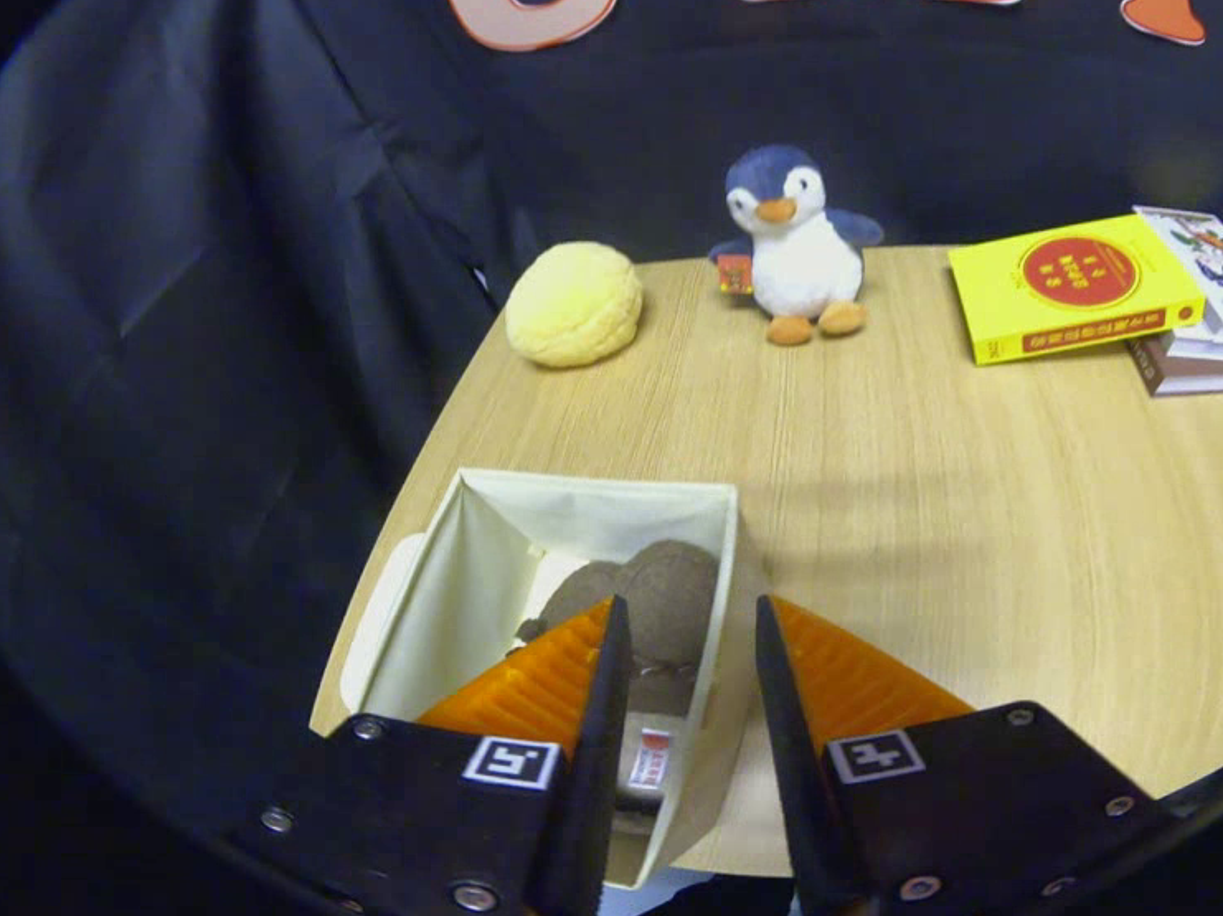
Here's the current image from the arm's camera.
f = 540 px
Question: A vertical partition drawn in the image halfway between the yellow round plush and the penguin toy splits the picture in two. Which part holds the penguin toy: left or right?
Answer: Right

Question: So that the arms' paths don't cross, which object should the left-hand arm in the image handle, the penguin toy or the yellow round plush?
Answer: The yellow round plush

